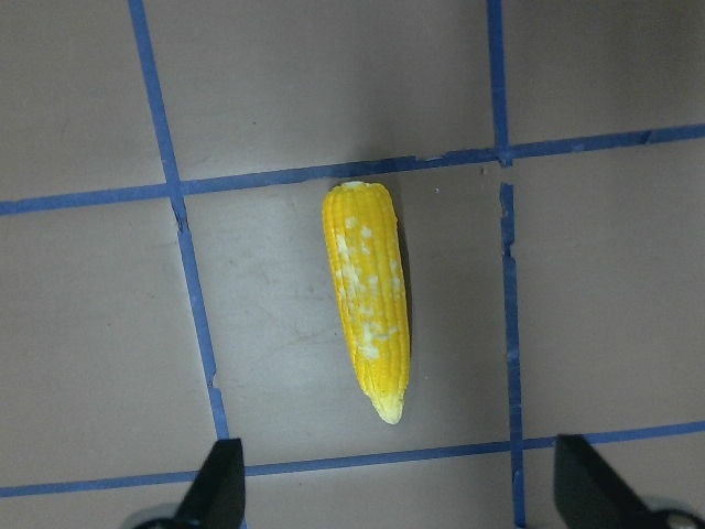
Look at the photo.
Give the depth of pixel x=109, y=315 relative to the camera. Give it in cm. Roughly is fine. -> 39
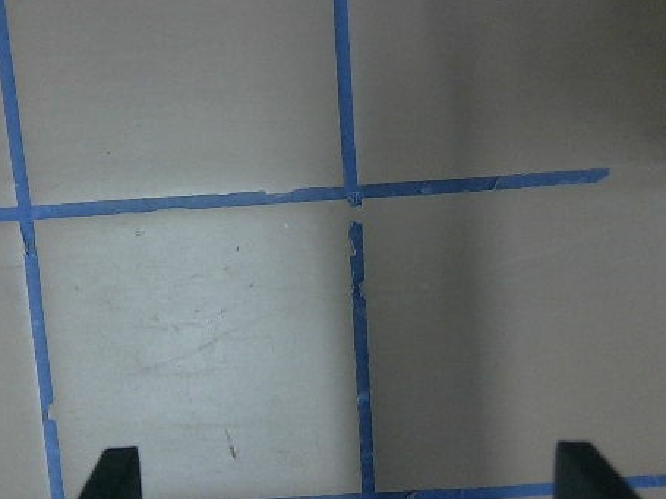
Give the depth of pixel x=147, y=268 relative to the camera. Give it in cm. Roughly is fine. -> 49
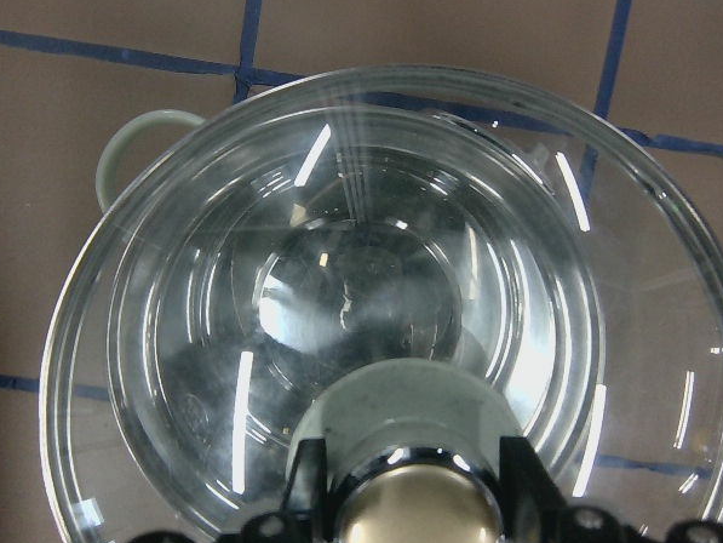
Give the depth of pixel x=349, y=359 relative to the camera. Give it in cm. Roughly is fine. -> 31
